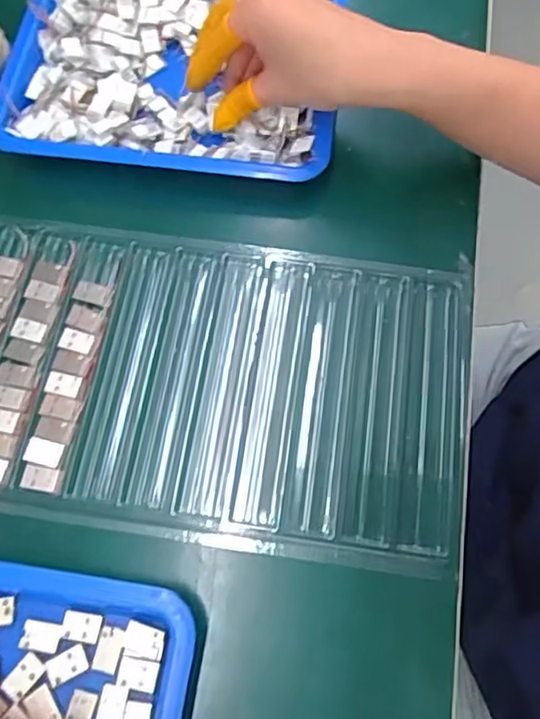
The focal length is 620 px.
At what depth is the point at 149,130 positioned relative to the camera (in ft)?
1.26

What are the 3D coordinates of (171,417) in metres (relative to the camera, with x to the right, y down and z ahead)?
(-0.054, 0.030, 0.355)

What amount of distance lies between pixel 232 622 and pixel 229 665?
0.02 meters

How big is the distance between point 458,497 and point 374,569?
60 millimetres

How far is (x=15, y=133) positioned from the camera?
0.38 meters

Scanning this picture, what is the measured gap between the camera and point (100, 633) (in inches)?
12.66

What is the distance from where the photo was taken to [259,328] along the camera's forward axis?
368 mm

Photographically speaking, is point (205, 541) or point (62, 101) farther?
point (62, 101)

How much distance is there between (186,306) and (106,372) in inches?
2.28

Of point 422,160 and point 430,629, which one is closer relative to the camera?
point 430,629

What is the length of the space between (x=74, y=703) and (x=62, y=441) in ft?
0.39

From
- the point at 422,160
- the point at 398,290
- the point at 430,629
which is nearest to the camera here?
the point at 430,629

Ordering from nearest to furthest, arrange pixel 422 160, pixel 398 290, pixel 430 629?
pixel 430 629
pixel 398 290
pixel 422 160

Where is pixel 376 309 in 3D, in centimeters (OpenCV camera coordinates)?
(6.3, -3.1, 36.3)

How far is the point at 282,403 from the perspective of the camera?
1.174 feet

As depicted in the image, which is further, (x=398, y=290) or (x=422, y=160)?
(x=422, y=160)

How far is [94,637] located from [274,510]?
102 mm

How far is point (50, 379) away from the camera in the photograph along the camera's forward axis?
1.156ft

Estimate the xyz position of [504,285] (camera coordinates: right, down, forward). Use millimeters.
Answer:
(472, -152, 1225)

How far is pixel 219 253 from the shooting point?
37.4 cm

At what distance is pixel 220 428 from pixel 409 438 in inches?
4.11

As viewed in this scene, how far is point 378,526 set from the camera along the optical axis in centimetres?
33.3

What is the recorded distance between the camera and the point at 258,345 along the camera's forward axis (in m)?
0.37
